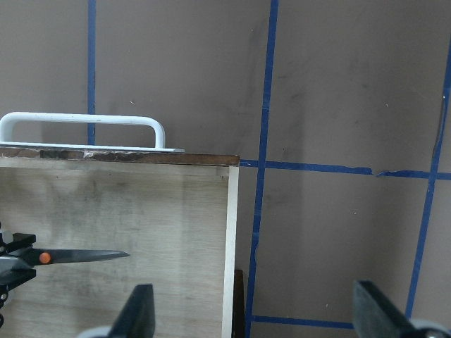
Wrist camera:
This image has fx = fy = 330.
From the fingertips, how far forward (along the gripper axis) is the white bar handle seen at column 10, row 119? Looks like 16.5 centimeters.
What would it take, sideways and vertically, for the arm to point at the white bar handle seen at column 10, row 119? The move is 22.5 centimeters left and 9.1 centimeters up.
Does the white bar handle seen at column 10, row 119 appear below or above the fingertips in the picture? The white bar handle seen at column 10, row 119 appears above the fingertips in the picture.
